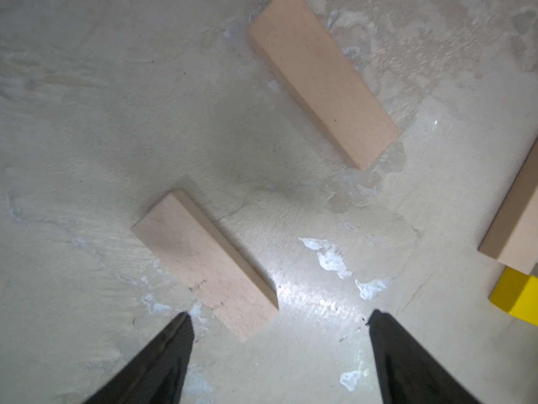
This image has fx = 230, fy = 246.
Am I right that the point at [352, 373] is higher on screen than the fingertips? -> No.
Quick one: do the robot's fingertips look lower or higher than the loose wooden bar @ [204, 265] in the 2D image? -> Lower.
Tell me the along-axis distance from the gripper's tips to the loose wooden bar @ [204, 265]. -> 3.4 centimetres.
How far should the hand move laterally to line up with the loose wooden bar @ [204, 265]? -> 4.7 centimetres to the left.
